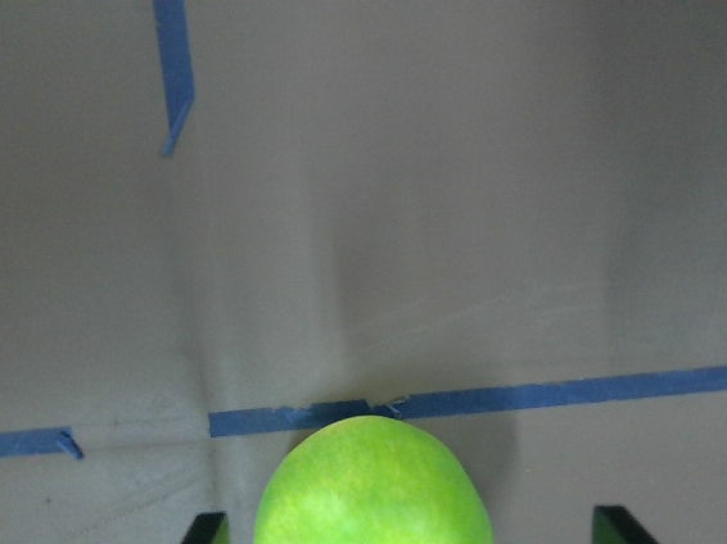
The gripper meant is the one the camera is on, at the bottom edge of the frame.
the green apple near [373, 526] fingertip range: 1.3 centimeters
